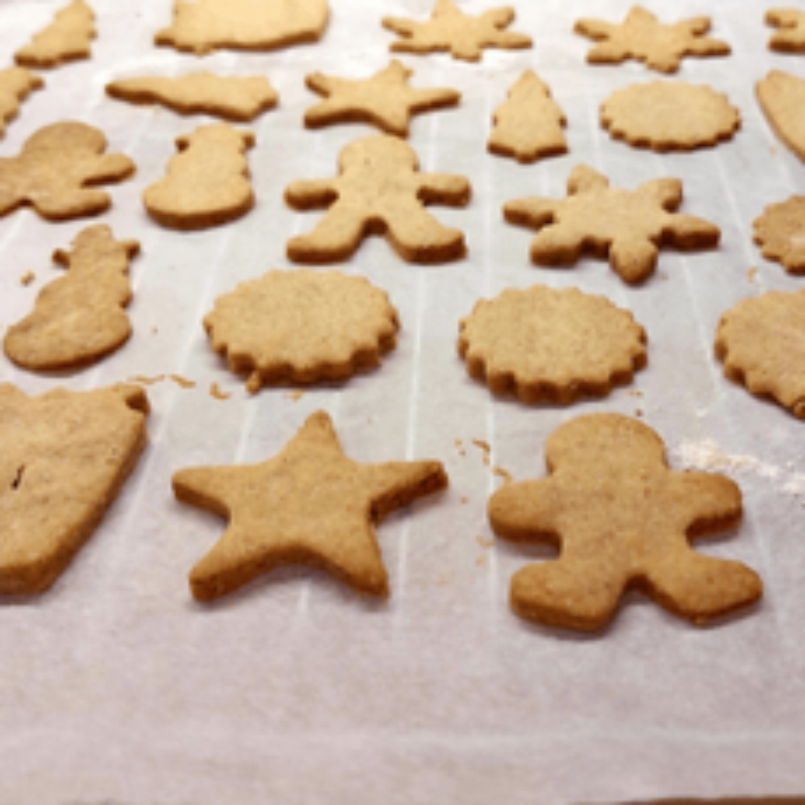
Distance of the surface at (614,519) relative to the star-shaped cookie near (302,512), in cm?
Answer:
7.0cm
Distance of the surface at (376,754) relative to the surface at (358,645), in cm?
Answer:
3.0cm
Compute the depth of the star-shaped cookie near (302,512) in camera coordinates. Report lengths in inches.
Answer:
13.8in
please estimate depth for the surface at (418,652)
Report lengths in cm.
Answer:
32.5cm
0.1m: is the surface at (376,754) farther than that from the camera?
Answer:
yes
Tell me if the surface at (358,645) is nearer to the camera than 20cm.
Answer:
no
